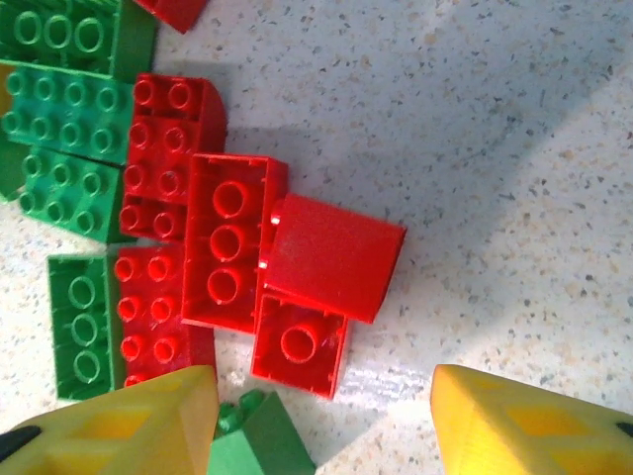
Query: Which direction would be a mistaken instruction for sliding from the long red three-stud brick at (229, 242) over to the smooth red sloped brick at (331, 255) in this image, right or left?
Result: left
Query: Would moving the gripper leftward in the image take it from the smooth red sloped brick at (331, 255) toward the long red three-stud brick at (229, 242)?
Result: yes
